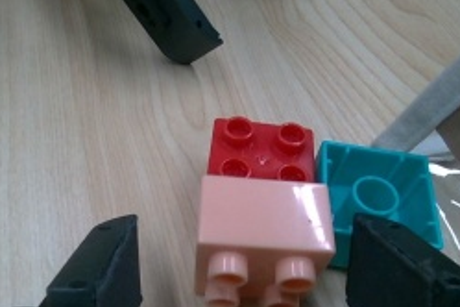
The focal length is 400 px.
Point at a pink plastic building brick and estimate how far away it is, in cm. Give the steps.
Location: (266, 246)
Endpoints: (199, 241), (334, 251)
Apparent size = √((334 − 199)² + (251 − 241)²) = 135 px
True size ≈ 3.0 cm
Depth = focal length × true size ÷ apparent size = 400 × 3.0 ÷ 135 = 8.9 cm
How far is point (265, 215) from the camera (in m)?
0.09
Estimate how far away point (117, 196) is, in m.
0.13
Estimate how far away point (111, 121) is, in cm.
14.9
